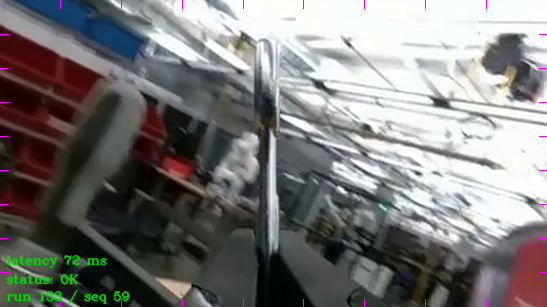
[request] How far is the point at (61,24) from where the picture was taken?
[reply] 10.5 feet
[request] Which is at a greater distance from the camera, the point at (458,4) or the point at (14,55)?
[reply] the point at (458,4)
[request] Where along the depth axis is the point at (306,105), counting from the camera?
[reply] 18.6 feet
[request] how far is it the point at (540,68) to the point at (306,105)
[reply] 8.1 feet
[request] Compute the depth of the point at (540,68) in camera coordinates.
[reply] 13.0 feet
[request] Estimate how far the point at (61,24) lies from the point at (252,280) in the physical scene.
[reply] 12.0 feet
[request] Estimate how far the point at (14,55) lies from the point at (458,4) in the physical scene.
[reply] 11.1 feet
